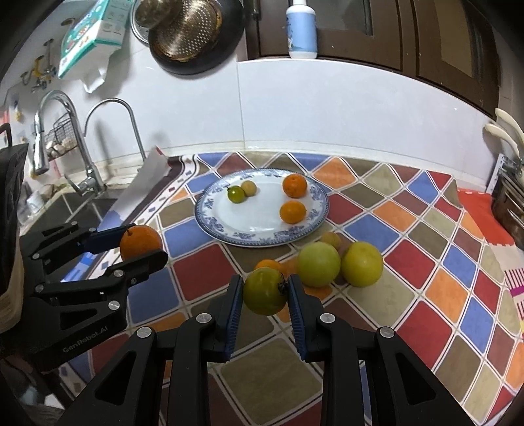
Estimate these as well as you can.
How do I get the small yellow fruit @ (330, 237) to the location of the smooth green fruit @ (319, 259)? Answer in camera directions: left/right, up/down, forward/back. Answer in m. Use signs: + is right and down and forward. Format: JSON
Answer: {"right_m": -0.027, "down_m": 0.019, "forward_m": -0.047}
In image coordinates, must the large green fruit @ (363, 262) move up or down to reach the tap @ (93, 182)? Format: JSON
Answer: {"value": "up"}
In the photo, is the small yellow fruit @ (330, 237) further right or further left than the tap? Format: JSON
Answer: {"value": "right"}
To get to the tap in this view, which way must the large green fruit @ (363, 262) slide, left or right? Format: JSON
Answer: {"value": "left"}
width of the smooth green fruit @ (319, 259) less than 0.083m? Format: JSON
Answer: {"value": true}
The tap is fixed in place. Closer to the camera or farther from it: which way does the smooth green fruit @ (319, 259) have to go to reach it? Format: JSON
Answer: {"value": "farther"}
